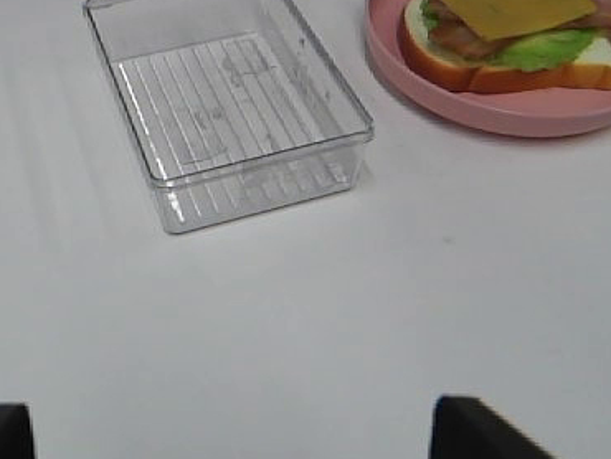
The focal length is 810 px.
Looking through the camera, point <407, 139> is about fifty-four centimetres away.
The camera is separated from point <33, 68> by fifty-seven centimetres.
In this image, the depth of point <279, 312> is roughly forty-four centimetres.
